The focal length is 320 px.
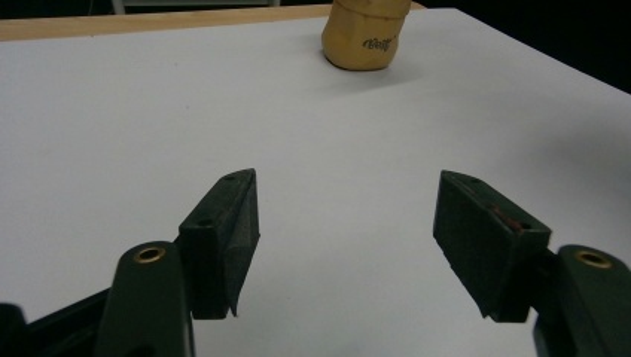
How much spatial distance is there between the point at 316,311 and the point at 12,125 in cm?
23.7

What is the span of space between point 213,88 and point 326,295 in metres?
0.210

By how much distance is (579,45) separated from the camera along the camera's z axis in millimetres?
542

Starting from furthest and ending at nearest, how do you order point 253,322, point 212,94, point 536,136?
point 536,136 > point 212,94 > point 253,322

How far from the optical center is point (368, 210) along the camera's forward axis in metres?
0.221

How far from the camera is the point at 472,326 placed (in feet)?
0.575

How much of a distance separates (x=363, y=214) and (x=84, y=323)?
0.575ft

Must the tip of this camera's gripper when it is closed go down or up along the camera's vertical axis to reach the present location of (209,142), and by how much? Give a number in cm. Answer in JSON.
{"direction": "up", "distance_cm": 3.5}

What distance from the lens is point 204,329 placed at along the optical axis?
15.2 centimetres

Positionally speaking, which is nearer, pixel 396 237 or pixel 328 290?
pixel 328 290

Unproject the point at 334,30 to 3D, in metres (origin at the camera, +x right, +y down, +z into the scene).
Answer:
(0.019, -0.155, 0.337)

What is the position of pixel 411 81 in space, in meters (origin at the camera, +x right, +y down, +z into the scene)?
(0.109, -0.111, 0.367)

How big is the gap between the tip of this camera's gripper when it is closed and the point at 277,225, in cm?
9.5

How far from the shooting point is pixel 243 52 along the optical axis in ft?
1.135

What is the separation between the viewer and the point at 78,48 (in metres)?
0.297

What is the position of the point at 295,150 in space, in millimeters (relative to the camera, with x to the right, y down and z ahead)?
(-16, -22, 251)

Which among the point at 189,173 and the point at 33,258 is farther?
the point at 189,173

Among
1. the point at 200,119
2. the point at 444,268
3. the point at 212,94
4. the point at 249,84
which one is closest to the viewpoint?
the point at 444,268

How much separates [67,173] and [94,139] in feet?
0.111

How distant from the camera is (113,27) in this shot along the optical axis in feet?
1.234

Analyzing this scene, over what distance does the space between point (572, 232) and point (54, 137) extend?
0.376m

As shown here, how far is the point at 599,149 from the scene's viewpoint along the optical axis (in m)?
0.334

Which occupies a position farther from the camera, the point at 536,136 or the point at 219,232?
the point at 536,136

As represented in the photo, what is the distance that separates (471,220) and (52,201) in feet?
0.708

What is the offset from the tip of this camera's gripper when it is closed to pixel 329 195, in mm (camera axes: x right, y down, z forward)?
(0, 4, 111)

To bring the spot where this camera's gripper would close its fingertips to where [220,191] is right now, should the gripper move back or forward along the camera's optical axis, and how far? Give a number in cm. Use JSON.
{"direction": "back", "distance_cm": 2.9}

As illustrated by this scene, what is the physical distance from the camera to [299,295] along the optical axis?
171 mm
